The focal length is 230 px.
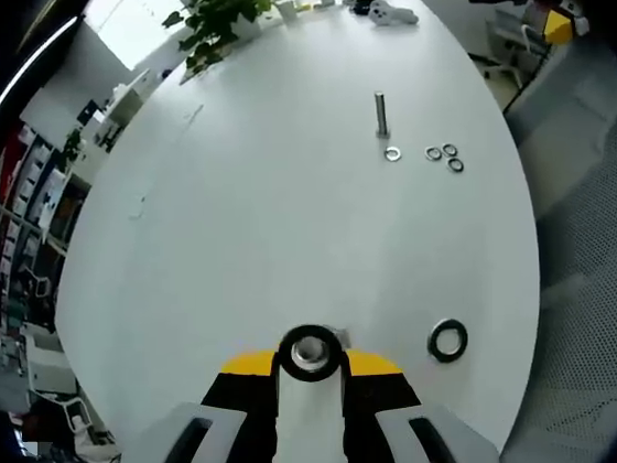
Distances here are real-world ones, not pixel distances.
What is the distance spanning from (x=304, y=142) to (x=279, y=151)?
0.04 metres

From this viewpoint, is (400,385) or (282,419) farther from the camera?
(282,419)

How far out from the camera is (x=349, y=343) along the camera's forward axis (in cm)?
17.5

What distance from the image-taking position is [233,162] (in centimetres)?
30.9

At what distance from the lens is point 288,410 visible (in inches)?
6.43

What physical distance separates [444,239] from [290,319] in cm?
15.8

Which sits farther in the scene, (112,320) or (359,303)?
(112,320)

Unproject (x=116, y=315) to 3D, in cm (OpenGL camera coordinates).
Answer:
(-33.3, -13.7, -28.0)

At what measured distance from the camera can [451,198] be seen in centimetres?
19.6

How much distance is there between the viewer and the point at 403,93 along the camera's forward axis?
0.894 ft

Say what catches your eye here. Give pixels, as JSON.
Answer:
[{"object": "threaded stud", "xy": [310, 353]}]

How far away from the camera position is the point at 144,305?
26.3cm

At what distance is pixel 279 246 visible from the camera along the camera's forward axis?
23.2 cm

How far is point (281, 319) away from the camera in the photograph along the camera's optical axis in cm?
20.1

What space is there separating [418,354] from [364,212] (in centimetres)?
13.8

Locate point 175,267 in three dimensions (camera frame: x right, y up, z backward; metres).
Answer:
(-0.174, -0.044, -0.268)

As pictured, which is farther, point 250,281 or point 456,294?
point 250,281

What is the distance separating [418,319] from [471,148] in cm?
20.1
